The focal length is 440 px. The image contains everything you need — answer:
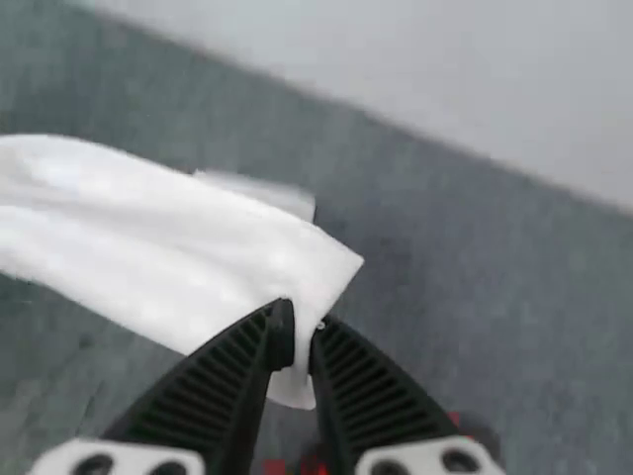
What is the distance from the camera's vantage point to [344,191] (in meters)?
0.42

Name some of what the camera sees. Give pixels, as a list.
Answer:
- white shirt (167, 246)

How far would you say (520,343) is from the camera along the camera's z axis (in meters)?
0.42

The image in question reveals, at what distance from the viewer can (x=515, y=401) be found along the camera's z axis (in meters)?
0.40

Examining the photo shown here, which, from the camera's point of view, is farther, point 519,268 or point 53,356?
point 519,268

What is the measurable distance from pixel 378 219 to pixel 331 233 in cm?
5.0

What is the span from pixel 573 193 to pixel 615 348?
17.1cm

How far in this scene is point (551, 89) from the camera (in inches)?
16.30

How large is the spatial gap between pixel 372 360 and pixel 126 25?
0.43m

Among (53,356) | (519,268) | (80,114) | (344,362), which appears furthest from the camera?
(519,268)

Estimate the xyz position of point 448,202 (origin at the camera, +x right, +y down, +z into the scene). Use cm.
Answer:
(12.4, -3.6, 44.9)

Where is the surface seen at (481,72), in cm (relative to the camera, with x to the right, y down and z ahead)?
(14.3, -15.2, 41.2)

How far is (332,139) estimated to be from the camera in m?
0.44

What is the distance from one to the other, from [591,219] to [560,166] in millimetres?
69

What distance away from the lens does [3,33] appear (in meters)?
0.38

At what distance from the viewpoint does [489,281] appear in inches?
16.97

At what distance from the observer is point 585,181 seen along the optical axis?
0.51 meters
